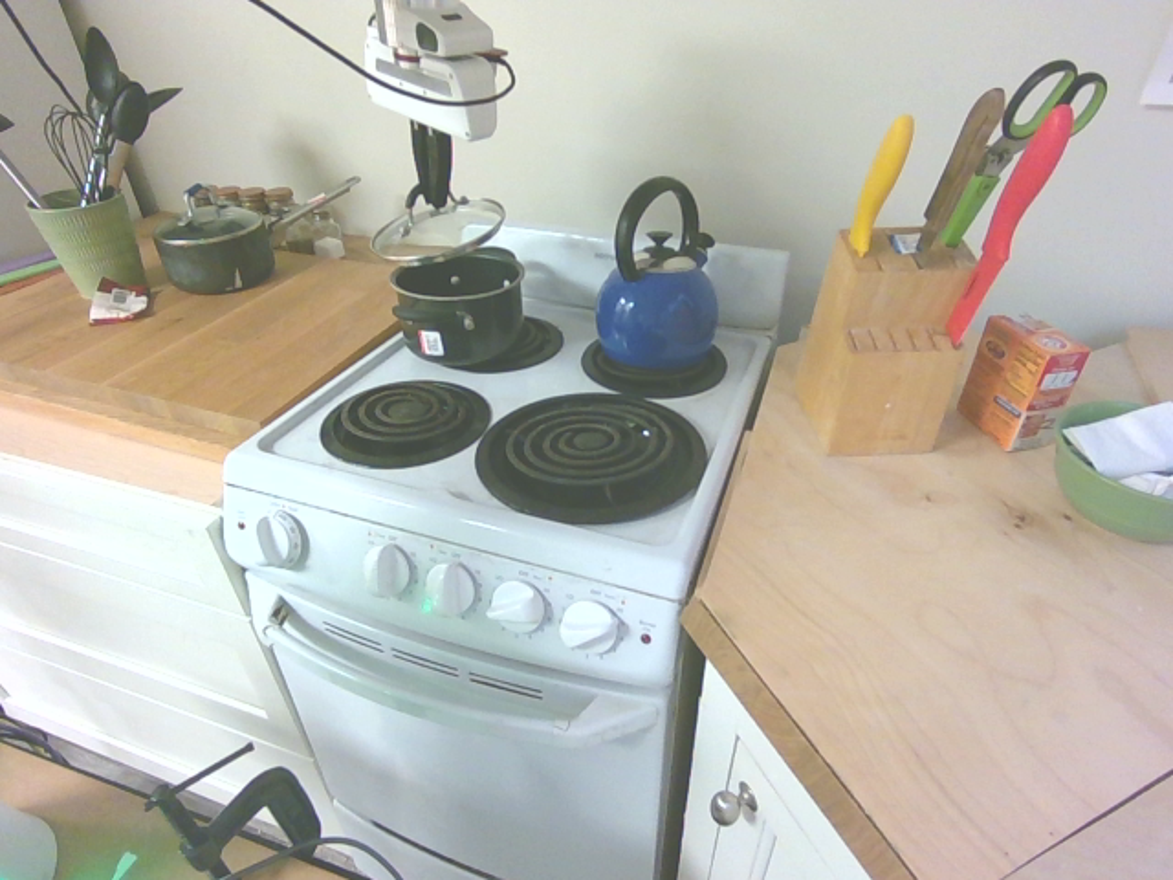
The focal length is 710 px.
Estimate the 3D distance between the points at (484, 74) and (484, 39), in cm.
3.1
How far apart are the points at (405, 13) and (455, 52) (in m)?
0.06
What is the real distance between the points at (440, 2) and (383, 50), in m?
0.11
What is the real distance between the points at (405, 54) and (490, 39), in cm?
9.2
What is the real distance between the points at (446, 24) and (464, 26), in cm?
1.8
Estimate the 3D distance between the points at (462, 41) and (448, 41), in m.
0.02
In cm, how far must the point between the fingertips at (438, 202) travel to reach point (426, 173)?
3.8
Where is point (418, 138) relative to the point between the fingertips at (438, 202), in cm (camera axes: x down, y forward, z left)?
-5.7, -4.6, 1.3
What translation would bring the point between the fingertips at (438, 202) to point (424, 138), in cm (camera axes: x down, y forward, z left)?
-5.3, -5.4, 0.5
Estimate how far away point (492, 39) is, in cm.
69.9
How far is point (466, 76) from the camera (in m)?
0.69
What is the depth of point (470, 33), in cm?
68.0
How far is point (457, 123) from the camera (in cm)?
72.4
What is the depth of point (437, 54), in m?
0.68
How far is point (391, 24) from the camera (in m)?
0.69
